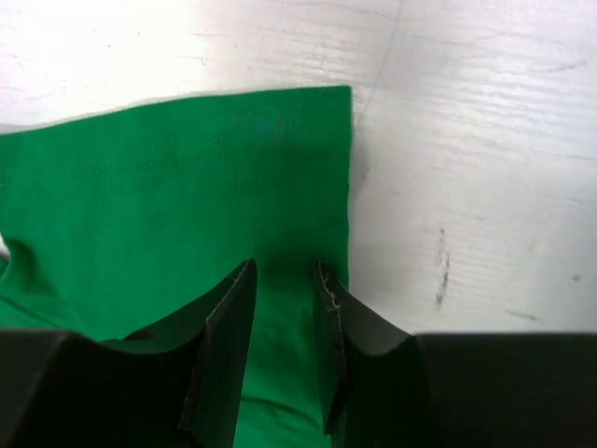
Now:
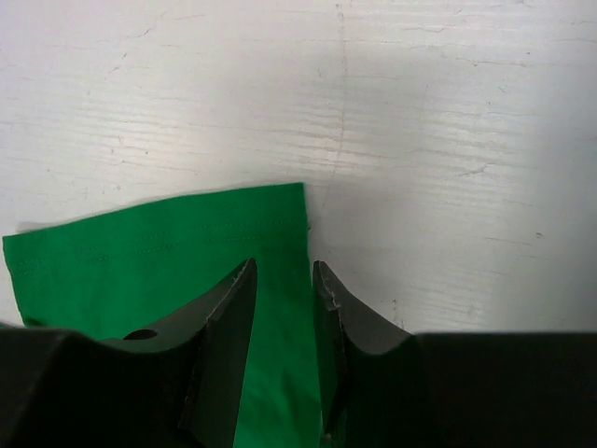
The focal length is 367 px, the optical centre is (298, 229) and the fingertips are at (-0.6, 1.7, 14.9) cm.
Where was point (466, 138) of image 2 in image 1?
[568, 17]
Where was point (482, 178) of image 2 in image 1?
[581, 75]
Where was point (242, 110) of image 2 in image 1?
out of view
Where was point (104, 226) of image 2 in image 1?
[94, 132]
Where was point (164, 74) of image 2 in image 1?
out of view
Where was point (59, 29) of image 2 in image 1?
out of view
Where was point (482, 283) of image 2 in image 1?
[553, 212]
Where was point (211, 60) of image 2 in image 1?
out of view
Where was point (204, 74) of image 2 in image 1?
out of view
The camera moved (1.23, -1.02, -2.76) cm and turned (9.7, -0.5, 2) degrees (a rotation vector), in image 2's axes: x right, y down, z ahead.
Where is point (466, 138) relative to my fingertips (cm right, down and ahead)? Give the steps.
In image 1: (568, 17)
Lens distortion: small
Corrected for the turn = (568, 17) rotated by (-9.7, 0.5, -2) degrees = (545, 84)
Parallax in x = 545 - 466 = 79 px
Pixels from centre = 545 - 298 = 247 px
Depth = (focal length × move right - pixels from centre × move ahead) / parallax = (367 × 1.23 - 247 × (-2.76)) / 79 = (451.41 - (-681.72)) / 79 = 1133.13 / 79 = 14.3 cm
Right of the camera = (x - centre x) × depth / focal length = (466 - 298) × 14.3 / 367 = 6.5 cm
Down from the camera = (y - centre y) × depth / focal length = (138 - 229) × 14.3 / 367 = -3.5 cm
Offset = (right, down, depth) - fingertips = (6.5, -3.5, 14.3) - (-0.6, 1.7, 14.9) = (7.1, -5.2, -0.6) cm
Between the fingers? no
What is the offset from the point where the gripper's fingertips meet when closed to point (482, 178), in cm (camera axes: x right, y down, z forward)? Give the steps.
In image 1: (581, 75)
Lens distortion: small
Corrected for the turn = (581, 75) rotated by (-9.7, 0.5, -2) degrees = (566, 134)
Parallax in x = 566 - 482 = 84 px
Pixels from centre = 566 - 298 = 268 px
Depth = (focal length × move right - pixels from centre × move ahead) / parallax = (367 × 1.23 - 268 × (-2.76)) / 84 = (451.41 - (-739.68)) / 84 = 1191.09 / 84 = 14.2 cm
Right of the camera = (x - centre x) × depth / focal length = (482 - 298) × 14.2 / 367 = 7.1 cm
Down from the camera = (y - centre y) × depth / focal length = (178 - 229) × 14.2 / 367 = -2.0 cm
Offset = (right, down, depth) - fingertips = (7.1, -2.0, 14.2) - (-0.6, 1.7, 14.9) = (7.7, -3.7, -0.7) cm
Between the fingers? no
